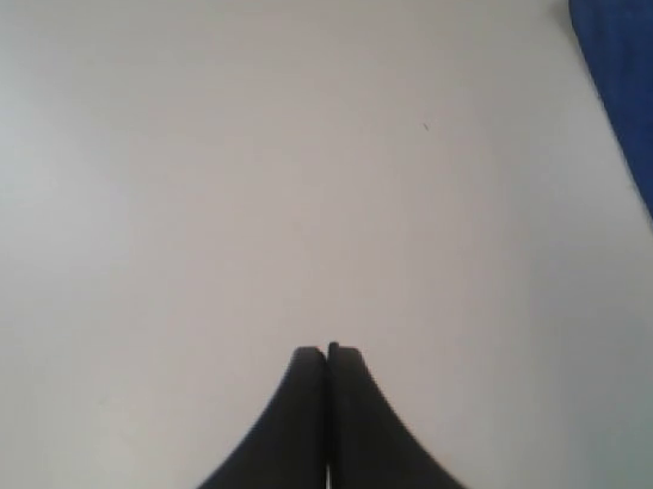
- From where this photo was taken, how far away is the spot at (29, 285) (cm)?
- 38.6 centimeters from the camera.
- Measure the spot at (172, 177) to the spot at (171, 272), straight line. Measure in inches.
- I get 3.0 inches.
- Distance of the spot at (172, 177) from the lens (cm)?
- It's roughly 42.2 centimeters from the lens.
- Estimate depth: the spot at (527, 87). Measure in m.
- The depth is 0.450 meters.
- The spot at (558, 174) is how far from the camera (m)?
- It's roughly 0.416 meters from the lens.
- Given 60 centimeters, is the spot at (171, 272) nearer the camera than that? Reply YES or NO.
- YES.
